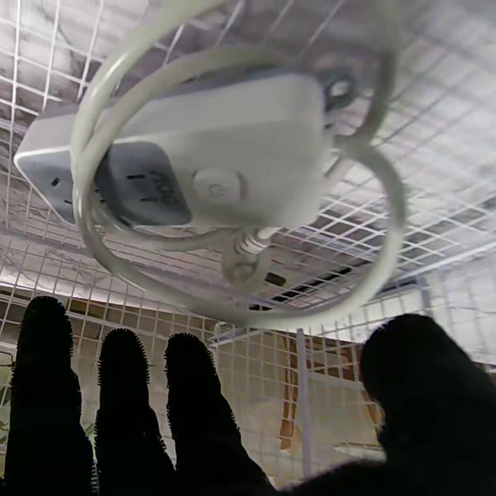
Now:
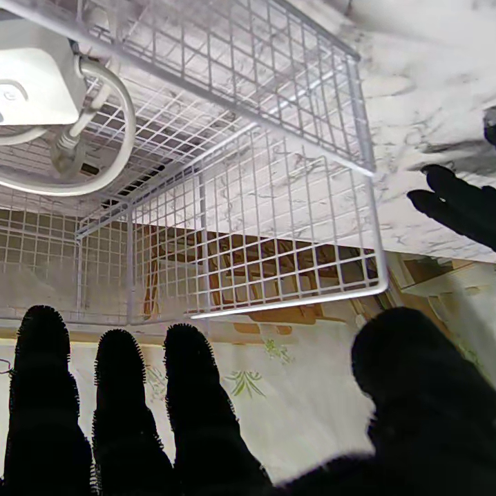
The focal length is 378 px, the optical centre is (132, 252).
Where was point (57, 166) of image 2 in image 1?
[230, 274]
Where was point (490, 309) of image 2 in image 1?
out of view
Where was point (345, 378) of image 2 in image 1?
out of view
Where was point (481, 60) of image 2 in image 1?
out of view
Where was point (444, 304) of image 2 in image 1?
out of view
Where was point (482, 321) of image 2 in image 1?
out of view
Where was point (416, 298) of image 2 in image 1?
out of view
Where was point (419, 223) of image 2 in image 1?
out of view
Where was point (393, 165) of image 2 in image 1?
out of view
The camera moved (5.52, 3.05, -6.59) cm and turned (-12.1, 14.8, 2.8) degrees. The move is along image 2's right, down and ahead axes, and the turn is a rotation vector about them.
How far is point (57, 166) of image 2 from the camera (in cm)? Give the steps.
In image 1: (230, 274)
Lens distortion: small
Corrected for the turn = (230, 274) rotated by (12.1, -14.8, -2.8) degrees = (129, 191)
Disparity in x = 129 − 57 = 72 px
Pixels from centre = 129 − 132 = -3 px
Depth = (focal length × move right − pixels from centre × move ahead) / disparity = (378 × 5.52 − (-3) × (-6.59)) / 72 = (2086.56 − 19.77) / 72 = 2066.79 / 72 = 28.7 cm
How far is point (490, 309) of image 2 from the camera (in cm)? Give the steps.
In image 1: out of view, so can't triangulate
Estimated depth ≈ 107.7 cm
